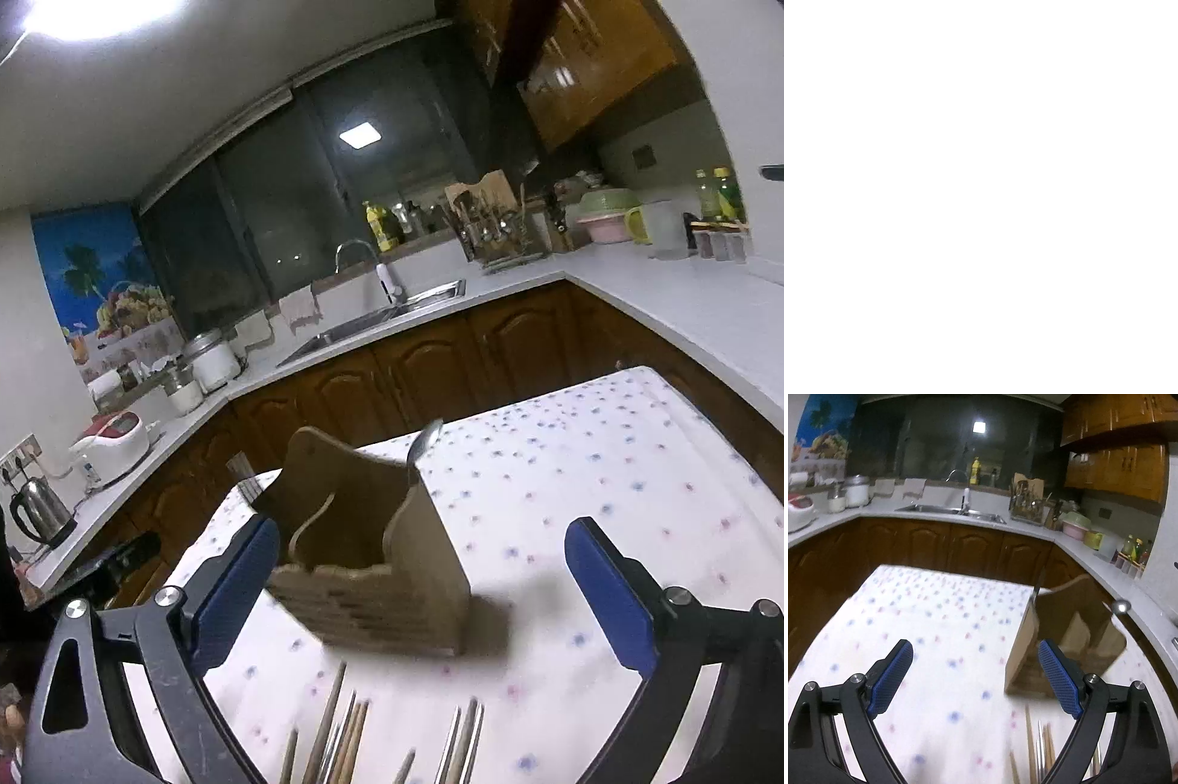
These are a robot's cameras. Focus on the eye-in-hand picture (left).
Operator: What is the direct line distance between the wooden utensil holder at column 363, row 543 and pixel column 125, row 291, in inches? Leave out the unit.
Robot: 92.0
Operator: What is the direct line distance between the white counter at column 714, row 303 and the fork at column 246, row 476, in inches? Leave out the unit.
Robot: 27.8
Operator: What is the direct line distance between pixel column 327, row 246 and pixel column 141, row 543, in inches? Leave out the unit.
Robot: 75.7
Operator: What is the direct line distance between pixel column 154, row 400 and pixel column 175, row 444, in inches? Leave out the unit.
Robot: 27.9
